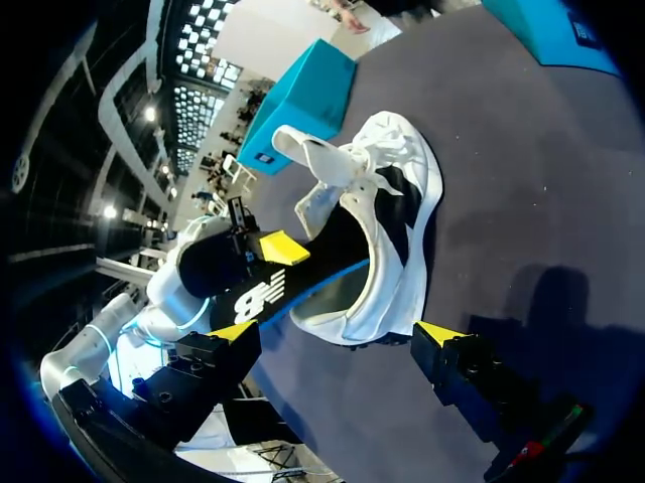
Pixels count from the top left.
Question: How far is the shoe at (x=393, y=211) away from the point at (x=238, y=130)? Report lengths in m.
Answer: 6.863

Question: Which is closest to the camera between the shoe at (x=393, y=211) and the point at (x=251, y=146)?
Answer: shoe at (x=393, y=211)

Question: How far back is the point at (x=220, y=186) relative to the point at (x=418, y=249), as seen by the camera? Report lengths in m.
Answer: 4.857

